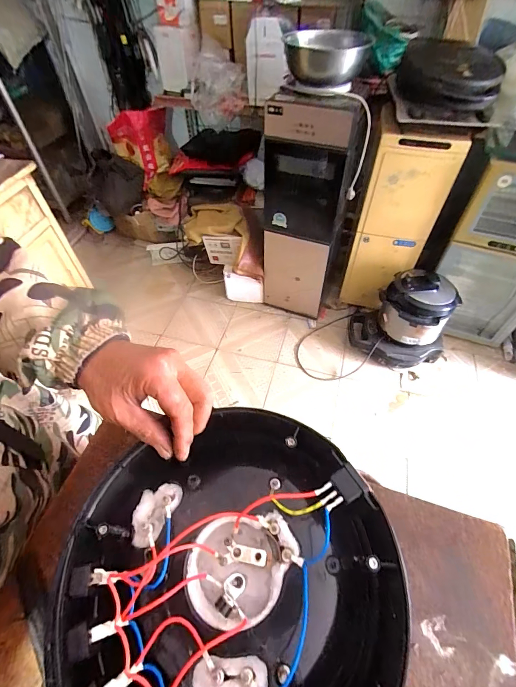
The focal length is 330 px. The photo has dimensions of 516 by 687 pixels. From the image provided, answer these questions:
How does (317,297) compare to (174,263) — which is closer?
(317,297)

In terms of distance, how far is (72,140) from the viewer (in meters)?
1.87

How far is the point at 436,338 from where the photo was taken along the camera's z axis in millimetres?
1366

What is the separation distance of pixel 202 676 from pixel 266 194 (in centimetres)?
132.4

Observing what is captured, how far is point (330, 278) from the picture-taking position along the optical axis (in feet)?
6.18

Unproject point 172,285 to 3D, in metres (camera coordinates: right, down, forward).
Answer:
(-0.482, -0.330, 1.862)

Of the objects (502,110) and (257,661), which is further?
(502,110)

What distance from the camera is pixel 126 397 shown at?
28.5 centimetres

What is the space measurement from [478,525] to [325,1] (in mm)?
1557

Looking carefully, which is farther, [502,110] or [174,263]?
[174,263]

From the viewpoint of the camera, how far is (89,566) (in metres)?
0.26

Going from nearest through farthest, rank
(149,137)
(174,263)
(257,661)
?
(257,661) < (149,137) < (174,263)

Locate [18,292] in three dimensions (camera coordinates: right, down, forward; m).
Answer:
(-0.210, -0.045, 0.289)

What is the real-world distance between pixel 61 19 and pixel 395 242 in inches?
67.95

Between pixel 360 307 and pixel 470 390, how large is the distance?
637mm

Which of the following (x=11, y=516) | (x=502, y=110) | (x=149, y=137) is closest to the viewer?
(x=11, y=516)

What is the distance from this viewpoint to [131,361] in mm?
284

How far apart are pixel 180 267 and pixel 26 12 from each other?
49.31 inches

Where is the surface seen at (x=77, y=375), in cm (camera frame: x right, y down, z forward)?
(-15.7, 2.8, 28.6)

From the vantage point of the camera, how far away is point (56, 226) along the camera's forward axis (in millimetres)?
1209

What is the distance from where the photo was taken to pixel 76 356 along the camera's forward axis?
286mm

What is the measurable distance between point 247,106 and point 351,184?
1.720ft

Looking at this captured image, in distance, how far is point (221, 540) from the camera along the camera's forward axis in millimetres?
306
